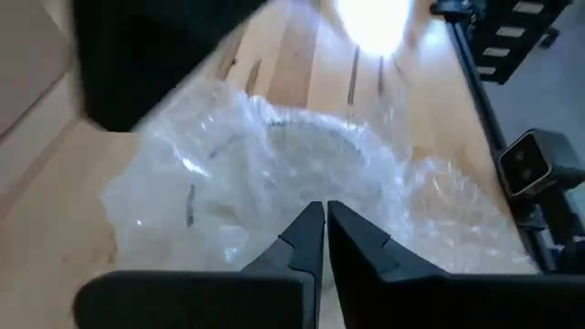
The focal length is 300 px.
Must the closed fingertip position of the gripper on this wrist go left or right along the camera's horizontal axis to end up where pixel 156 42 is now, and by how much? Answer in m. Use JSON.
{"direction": "left", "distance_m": 0.043}

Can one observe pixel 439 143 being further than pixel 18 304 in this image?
Yes

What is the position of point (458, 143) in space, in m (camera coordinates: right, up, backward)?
(0.157, 0.024, -0.283)

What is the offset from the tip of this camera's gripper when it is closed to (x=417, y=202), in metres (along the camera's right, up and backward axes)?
(0.090, -0.009, -0.133)

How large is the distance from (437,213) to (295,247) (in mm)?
201

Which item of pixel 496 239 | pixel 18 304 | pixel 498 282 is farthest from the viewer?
pixel 496 239

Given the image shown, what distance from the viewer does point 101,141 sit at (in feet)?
0.899

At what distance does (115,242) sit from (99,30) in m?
0.195

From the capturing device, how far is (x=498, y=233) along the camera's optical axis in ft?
0.746

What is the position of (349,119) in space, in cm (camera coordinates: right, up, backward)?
(5.5, 4.9, -29.8)

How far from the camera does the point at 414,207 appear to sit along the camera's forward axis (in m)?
0.239

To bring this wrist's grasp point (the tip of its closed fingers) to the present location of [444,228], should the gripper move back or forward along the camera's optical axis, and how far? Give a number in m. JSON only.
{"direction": "forward", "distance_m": 0.119}

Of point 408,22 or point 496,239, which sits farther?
point 408,22

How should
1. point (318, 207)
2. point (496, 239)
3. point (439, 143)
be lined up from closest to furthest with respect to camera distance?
point (318, 207) → point (496, 239) → point (439, 143)

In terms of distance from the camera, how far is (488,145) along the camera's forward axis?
0.282m

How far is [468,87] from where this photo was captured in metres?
0.334

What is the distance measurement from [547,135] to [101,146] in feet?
1.221

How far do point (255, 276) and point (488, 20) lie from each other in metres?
0.624

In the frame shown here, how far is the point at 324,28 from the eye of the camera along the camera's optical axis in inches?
15.89

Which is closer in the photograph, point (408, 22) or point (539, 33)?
point (408, 22)

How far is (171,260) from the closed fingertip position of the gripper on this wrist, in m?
0.148

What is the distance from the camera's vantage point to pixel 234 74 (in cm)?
33.8

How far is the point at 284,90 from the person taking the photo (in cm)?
32.3

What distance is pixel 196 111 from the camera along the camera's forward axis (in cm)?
29.6

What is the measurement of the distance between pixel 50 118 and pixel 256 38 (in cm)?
24.5

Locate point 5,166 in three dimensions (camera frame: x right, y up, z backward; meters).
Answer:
(-0.251, 0.001, -0.254)

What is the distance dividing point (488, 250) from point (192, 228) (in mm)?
225
